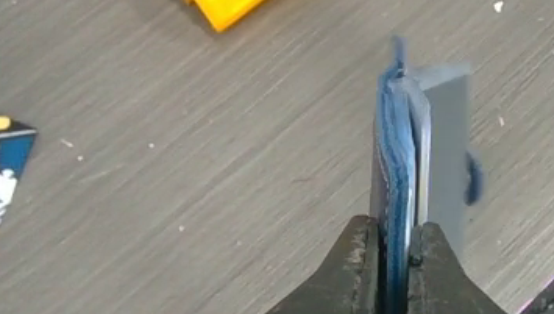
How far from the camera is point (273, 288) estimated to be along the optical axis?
1.643 feet

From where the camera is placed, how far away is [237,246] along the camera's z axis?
515 mm

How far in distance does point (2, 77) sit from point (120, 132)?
114mm

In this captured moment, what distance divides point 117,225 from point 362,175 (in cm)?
18.8

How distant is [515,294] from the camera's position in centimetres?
47.0

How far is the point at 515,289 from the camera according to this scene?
1.546ft

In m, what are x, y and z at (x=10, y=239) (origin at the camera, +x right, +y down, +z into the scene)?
(-0.194, 0.062, 0.545)

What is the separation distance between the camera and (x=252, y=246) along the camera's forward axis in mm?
514

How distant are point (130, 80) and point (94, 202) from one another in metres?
0.104

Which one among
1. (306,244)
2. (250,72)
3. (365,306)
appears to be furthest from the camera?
(250,72)

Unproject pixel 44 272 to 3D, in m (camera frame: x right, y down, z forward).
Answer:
(-0.166, 0.085, 0.532)

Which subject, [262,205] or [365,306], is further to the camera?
[262,205]

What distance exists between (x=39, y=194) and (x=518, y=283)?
369mm

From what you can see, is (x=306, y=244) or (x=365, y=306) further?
(x=306, y=244)

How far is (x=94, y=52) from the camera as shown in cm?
59.1

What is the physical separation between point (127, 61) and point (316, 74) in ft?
0.511

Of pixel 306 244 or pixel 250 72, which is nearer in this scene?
pixel 306 244

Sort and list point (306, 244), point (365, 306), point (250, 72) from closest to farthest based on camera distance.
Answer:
point (365, 306), point (306, 244), point (250, 72)

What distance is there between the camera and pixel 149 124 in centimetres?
56.1

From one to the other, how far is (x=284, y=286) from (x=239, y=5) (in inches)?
8.77

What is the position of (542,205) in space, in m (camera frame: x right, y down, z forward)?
(0.202, 0.037, 0.488)

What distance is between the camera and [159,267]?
0.519 meters

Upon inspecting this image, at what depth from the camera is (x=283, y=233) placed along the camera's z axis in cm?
51.3
